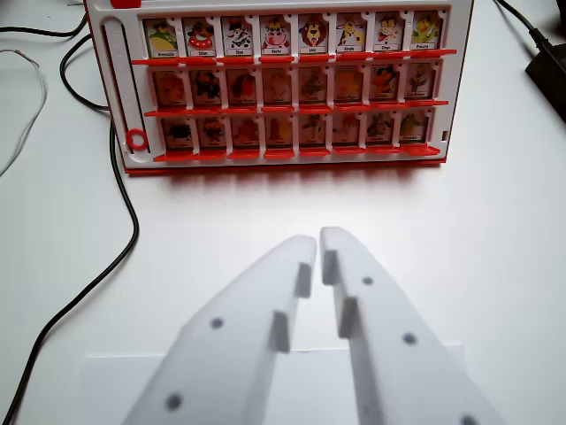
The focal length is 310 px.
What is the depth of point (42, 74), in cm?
35.2
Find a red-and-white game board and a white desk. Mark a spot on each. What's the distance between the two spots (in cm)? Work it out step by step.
Red-and-white game board: pixel (283, 88), depth ≈ 27.4 cm
White desk: pixel (478, 212), depth ≈ 28.1 cm
Difference in the image plane ≈ 21.0 cm
Depth difference = 28.1 - 27.4 = 0.7 cm
Straight-line distance = sqrt(difference in the image plane^2 + depth difference^2) = sqrt(21.0^2 + 0.7^2) = 21.0 cm
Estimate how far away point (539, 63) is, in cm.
33.4
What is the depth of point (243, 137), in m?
0.290
